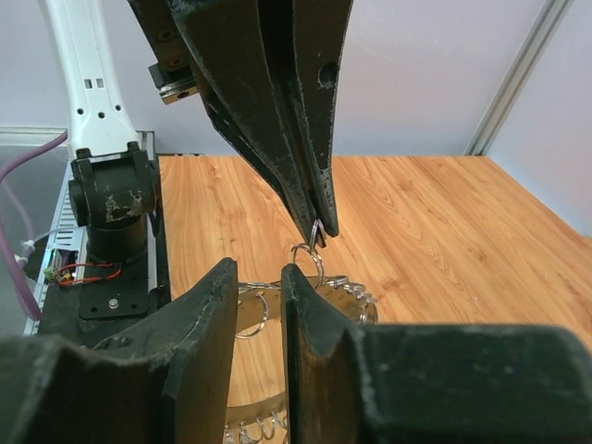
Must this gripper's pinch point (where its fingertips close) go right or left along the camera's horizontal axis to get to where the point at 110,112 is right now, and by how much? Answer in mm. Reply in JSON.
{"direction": "left", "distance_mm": 167}

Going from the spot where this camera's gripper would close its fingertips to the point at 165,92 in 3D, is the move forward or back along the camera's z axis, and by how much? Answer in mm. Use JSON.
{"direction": "forward", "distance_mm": 26}

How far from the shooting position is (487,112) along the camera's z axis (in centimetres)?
88.5

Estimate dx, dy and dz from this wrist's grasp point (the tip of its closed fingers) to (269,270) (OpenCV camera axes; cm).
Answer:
(-2.0, 4.5, 36.1)

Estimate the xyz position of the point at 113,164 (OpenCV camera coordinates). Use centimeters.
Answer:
(-17.8, -5.6, 37.6)

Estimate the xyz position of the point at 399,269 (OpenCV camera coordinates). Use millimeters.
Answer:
(143, 66, 562)

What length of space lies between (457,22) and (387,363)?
2.762 ft

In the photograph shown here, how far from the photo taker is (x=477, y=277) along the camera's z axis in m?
0.581

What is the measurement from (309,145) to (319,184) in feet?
0.060

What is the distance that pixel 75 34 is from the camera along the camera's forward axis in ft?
1.156

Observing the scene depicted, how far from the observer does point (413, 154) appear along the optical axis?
0.909 meters

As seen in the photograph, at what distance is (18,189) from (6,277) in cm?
16.5

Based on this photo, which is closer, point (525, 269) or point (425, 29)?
point (525, 269)

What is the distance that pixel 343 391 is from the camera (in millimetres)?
38

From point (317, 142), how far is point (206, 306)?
0.259ft

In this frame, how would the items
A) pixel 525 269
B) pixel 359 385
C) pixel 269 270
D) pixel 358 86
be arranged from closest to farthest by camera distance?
pixel 359 385, pixel 269 270, pixel 525 269, pixel 358 86

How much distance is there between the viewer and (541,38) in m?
0.776

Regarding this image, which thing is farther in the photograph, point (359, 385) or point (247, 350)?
point (247, 350)

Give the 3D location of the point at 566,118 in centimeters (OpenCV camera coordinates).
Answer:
(49.9, -19.1, 75.4)

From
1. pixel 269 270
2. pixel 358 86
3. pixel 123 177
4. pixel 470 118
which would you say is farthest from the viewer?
pixel 470 118

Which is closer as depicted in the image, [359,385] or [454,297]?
[359,385]

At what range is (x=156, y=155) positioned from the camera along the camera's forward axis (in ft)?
2.378

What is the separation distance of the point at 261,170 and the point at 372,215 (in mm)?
479

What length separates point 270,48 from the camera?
12.5cm

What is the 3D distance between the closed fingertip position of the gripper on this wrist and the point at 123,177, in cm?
28.7

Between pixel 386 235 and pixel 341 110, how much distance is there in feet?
0.971

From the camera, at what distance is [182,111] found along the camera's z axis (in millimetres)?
701
